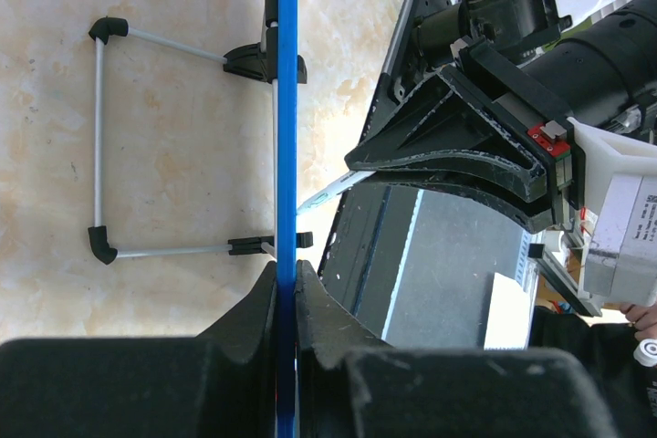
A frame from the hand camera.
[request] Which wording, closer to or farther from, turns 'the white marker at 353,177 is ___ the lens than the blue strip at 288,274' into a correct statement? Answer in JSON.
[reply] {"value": "farther from"}
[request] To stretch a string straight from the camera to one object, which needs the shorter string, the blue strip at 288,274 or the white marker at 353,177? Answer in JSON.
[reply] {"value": "the blue strip"}
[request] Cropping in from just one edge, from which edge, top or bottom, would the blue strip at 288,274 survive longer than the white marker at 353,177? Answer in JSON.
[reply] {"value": "top"}
